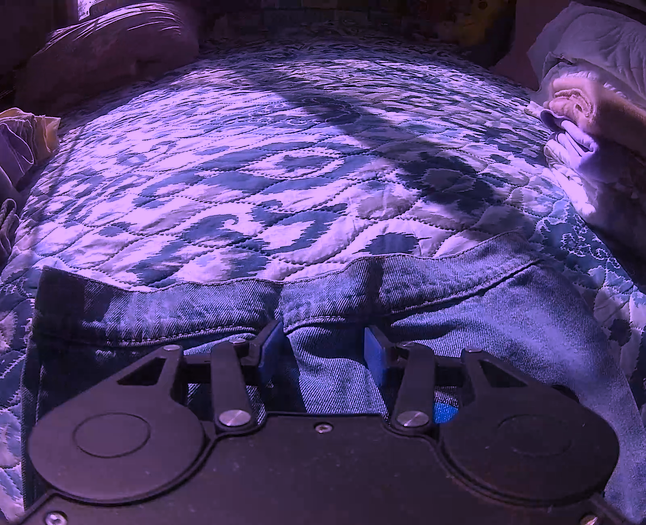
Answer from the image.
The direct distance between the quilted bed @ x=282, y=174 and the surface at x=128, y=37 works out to 873 mm.
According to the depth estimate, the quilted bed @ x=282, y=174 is 251 mm from the camera.
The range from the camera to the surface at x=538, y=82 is 681 mm.
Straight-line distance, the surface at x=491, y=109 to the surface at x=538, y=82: 541 mm.
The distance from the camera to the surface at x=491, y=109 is 465 mm.
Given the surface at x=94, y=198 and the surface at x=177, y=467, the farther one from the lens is the surface at x=94, y=198.
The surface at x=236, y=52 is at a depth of 845 mm.
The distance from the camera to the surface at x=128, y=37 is 567 mm.
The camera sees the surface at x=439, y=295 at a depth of 152 mm.
